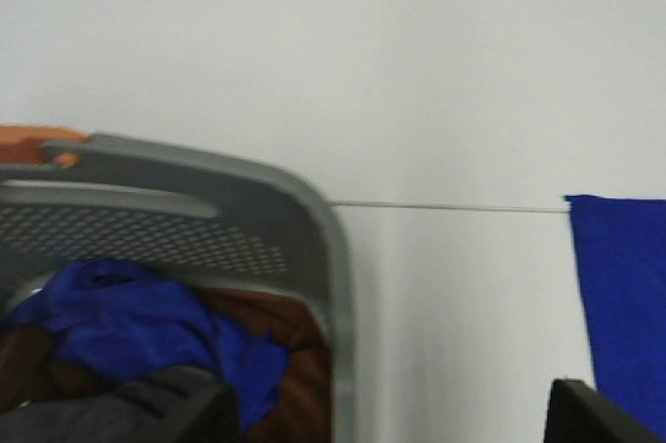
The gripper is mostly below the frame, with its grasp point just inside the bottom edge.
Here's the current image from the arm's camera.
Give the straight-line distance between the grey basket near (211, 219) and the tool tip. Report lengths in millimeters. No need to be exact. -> About 255 mm.
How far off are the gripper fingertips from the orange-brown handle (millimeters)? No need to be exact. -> About 237 mm.
